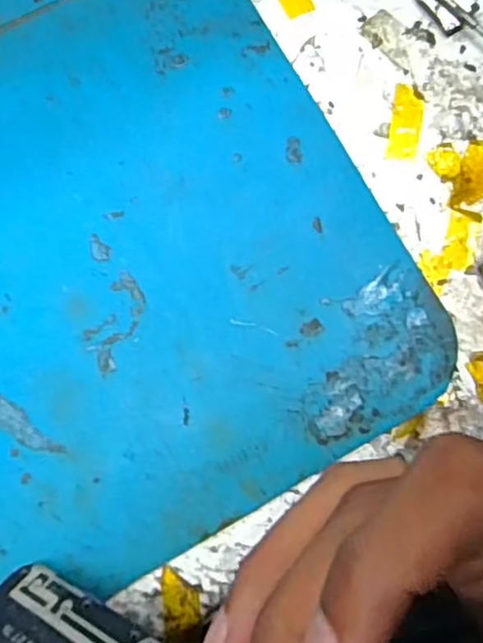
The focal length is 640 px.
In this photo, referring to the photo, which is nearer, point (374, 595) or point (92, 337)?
point (374, 595)

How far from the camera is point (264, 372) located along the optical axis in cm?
19.0

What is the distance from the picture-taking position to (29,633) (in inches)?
6.39

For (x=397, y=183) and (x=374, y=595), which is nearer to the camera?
(x=374, y=595)

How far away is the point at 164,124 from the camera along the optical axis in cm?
19.5

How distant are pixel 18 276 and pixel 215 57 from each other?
92 mm

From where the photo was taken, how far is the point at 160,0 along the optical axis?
19.7 cm

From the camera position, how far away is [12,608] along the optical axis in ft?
0.557

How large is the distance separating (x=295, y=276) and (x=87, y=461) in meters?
0.079

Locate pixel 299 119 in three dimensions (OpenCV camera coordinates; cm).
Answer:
(1.8, -6.4, 19.5)

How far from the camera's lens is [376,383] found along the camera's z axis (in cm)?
18.9

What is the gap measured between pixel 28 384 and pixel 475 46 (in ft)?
0.573

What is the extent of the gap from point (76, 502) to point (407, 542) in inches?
4.21

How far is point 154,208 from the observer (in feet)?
0.634

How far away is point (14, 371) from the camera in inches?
7.46

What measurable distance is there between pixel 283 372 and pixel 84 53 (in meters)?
0.118

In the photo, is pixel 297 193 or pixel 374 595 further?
pixel 297 193

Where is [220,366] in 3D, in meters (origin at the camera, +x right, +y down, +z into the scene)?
(-0.006, 0.012, 0.190)

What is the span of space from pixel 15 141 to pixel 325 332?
0.369 feet

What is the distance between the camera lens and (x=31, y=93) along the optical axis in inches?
7.70

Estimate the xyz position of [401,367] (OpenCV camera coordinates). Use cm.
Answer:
(4.6, 1.2, 18.9)
